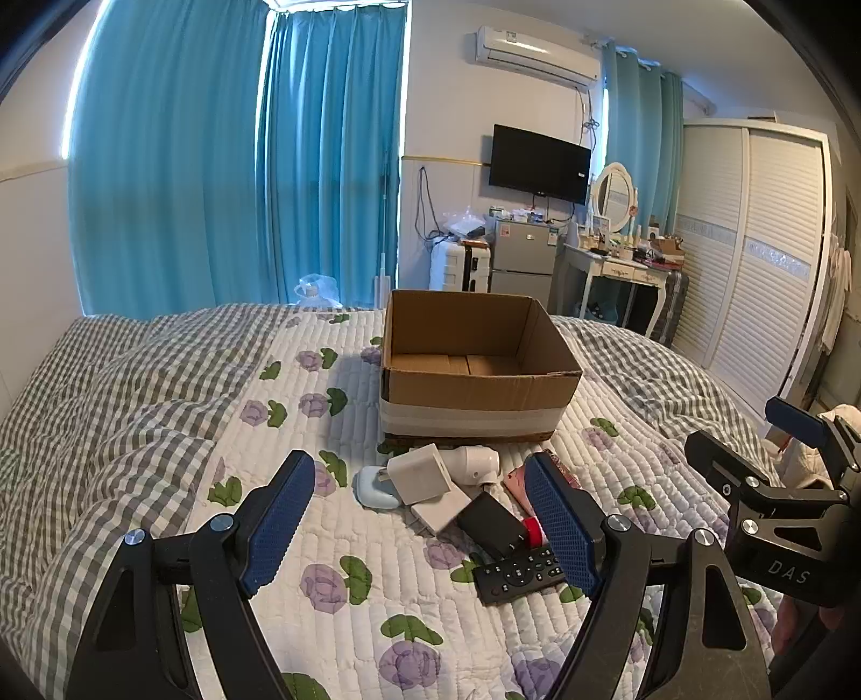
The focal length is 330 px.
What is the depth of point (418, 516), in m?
0.314
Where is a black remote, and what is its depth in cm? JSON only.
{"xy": [520, 574], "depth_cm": 25.0}
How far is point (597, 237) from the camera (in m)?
1.870
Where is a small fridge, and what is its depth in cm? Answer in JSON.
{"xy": [522, 259], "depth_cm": 179.0}
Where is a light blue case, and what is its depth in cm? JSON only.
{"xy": [374, 493], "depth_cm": 31.6}
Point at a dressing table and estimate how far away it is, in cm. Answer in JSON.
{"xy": [619, 264], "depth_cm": 172.5}
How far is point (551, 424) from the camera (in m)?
0.373
